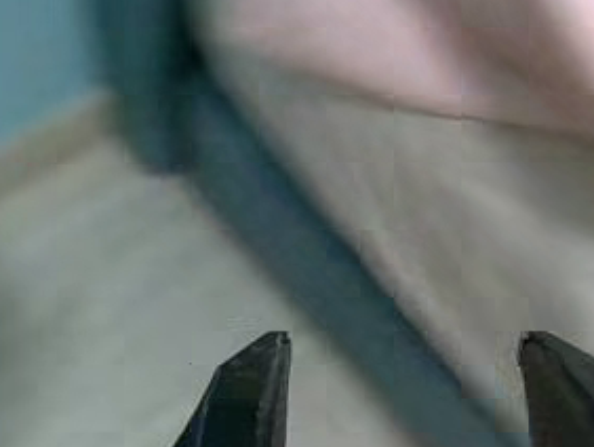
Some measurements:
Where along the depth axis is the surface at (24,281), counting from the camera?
32.6 inches.
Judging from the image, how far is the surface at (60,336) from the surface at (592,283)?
22.0 inches.
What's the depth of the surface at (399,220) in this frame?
18.4 inches.
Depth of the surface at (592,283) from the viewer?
15.5 inches.
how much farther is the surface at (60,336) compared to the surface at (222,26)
13.5 inches.
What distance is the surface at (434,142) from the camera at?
16.7 inches.
